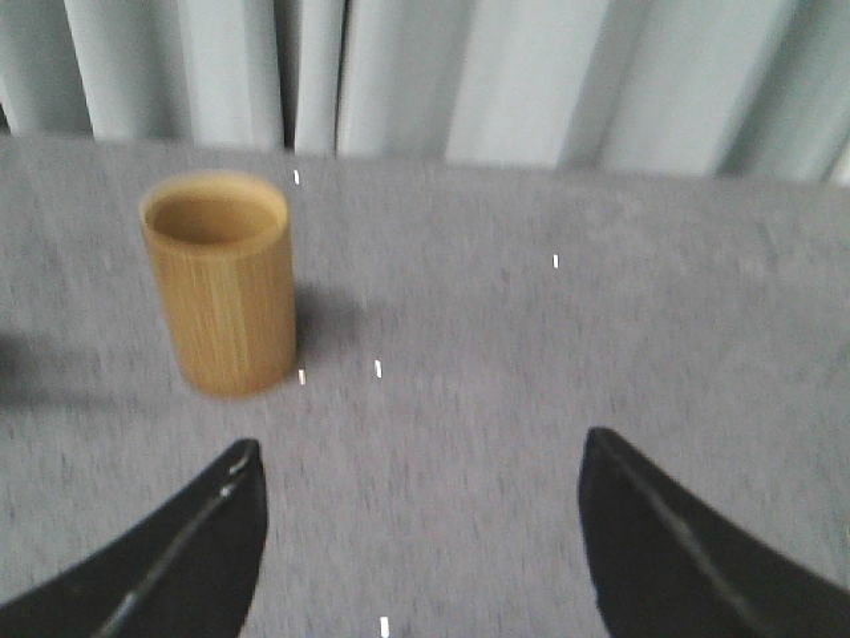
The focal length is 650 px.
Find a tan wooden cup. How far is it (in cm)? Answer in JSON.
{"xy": [217, 225], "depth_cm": 40.1}
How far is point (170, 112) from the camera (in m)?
0.687
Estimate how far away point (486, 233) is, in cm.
59.6
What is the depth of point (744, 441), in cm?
44.3
